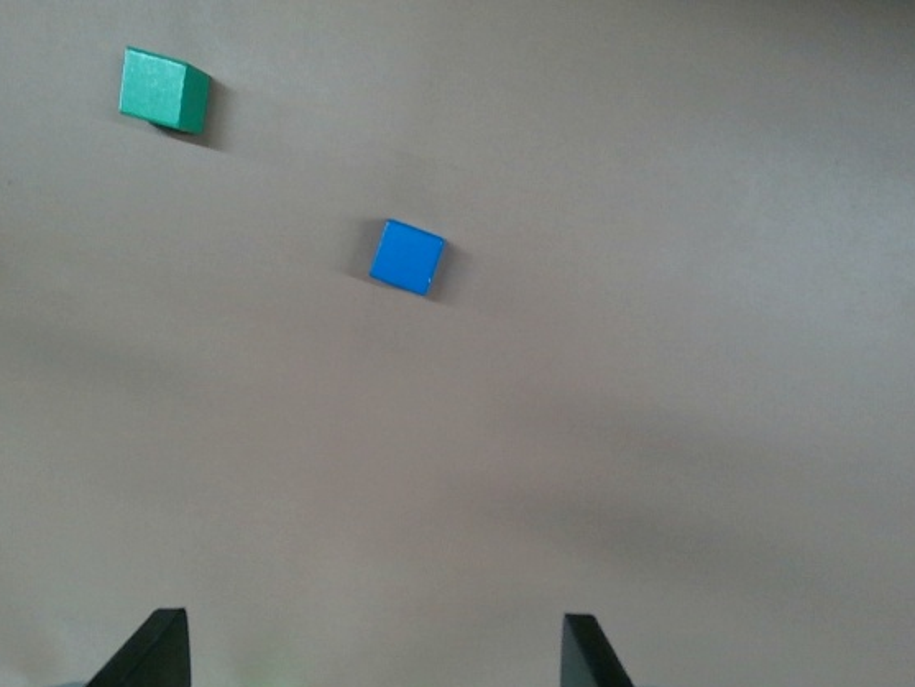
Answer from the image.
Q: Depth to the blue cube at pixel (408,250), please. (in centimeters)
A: about 52.4 centimeters
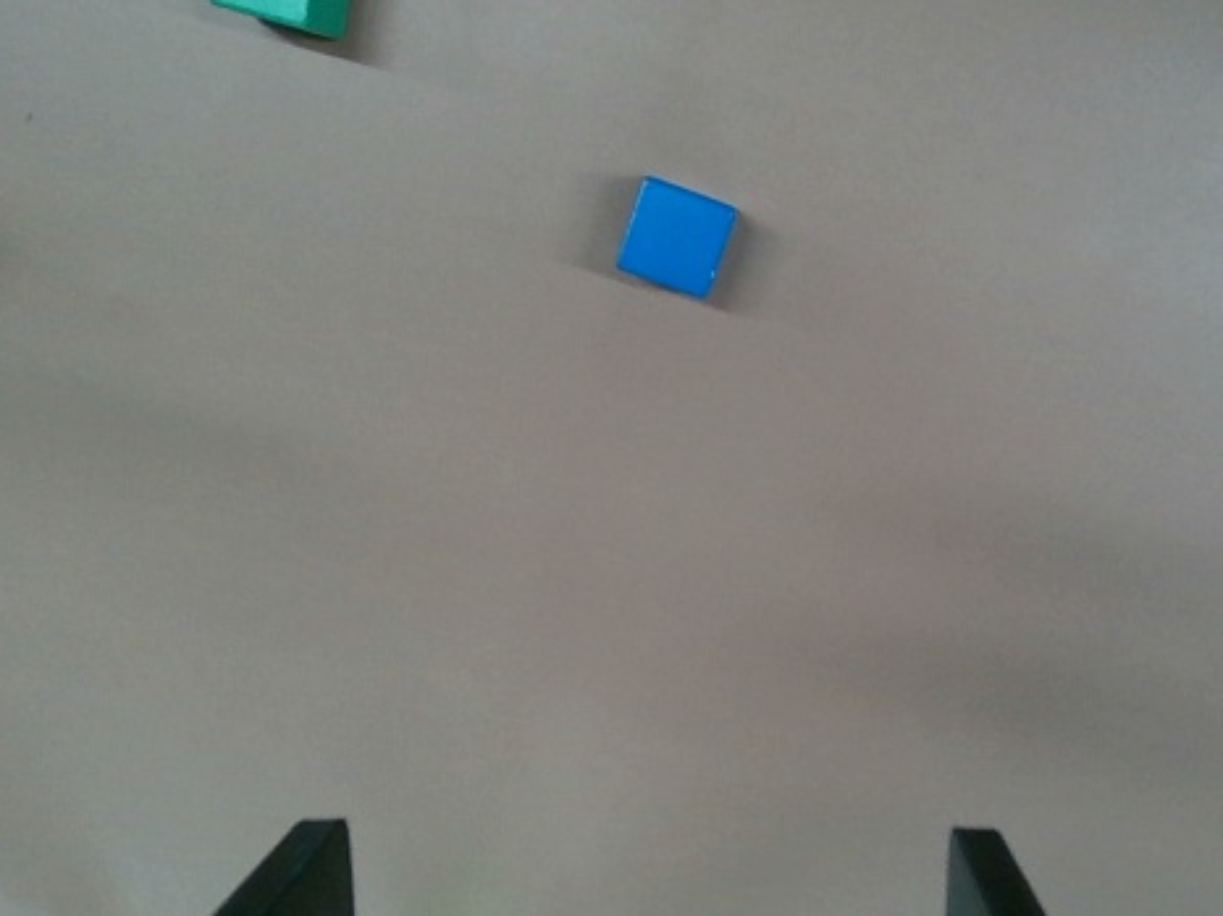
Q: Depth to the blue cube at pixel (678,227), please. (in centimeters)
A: about 52.2 centimeters
